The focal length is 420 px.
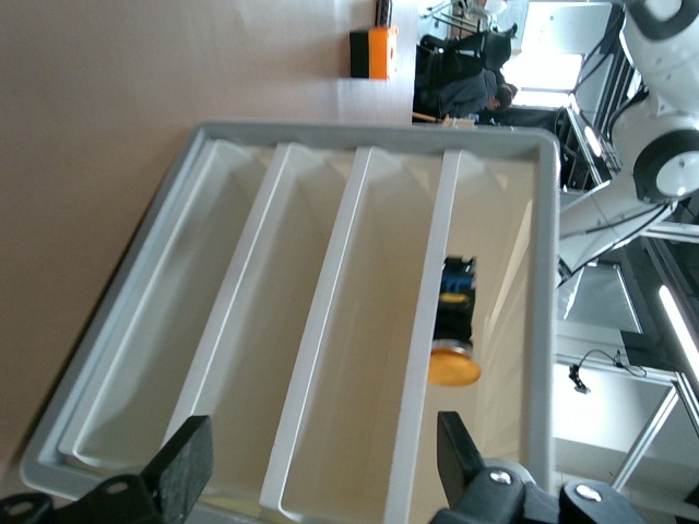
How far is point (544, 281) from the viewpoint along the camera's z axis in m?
0.248

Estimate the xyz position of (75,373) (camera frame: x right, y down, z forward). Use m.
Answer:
(-0.177, 0.068, 0.268)

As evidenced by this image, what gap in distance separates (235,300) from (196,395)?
0.213ft

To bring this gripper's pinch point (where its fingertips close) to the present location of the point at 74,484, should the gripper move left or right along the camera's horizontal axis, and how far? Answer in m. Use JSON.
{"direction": "left", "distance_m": 0.149}

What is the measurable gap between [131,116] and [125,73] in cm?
2.7

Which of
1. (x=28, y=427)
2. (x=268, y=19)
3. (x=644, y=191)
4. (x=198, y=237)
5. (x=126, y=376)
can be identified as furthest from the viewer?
(x=644, y=191)

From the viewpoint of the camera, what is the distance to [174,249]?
1.041ft

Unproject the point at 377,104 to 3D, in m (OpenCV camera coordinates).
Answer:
(0.055, -0.366, 0.951)

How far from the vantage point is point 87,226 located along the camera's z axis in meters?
0.272

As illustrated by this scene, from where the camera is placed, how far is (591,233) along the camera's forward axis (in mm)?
710

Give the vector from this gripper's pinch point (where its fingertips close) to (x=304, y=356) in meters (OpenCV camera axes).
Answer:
(-0.019, -0.009, 0.089)

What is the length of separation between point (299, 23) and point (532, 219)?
1.340 feet

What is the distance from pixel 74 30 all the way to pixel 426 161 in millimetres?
238

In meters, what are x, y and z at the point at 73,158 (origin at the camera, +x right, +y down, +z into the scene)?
(-0.170, -0.066, 0.256)

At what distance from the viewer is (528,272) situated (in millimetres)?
257

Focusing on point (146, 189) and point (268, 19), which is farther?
point (268, 19)

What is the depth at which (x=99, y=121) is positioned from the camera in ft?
0.882

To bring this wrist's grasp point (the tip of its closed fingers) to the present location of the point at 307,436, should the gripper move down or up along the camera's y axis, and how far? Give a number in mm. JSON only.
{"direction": "down", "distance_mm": 40}

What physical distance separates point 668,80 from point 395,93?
67.6 centimetres

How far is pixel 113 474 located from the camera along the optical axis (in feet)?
0.826

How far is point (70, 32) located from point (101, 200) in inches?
3.88

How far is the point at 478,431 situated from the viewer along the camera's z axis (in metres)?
0.294

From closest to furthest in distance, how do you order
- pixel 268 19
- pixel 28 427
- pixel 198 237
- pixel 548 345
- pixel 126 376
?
pixel 548 345
pixel 28 427
pixel 126 376
pixel 198 237
pixel 268 19

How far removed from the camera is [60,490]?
0.238m

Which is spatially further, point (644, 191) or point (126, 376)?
point (644, 191)

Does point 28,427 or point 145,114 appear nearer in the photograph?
point 28,427

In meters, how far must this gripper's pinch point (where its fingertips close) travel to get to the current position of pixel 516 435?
0.114
